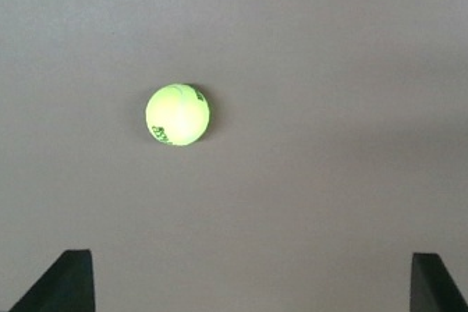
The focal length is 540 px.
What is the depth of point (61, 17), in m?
0.619
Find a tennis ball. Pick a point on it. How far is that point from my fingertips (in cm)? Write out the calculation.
Where the fingertips would meet: pixel (251, 283), depth ≈ 16.4 cm
Tennis ball: pixel (177, 112), depth ≈ 57.8 cm
Forward = object depth − fingertip depth = 57.8 − 16.4 = 41.4 cm
Right of the fingertips ≈ -10.5 cm
Down from the fingertips ≈ -2.8 cm
Total distance = √(forward² + right² + down²) = √(41.4² + (-10.5)² + (-2.8)²) = 42.8 cm
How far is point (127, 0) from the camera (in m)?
0.617
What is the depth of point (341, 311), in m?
0.657
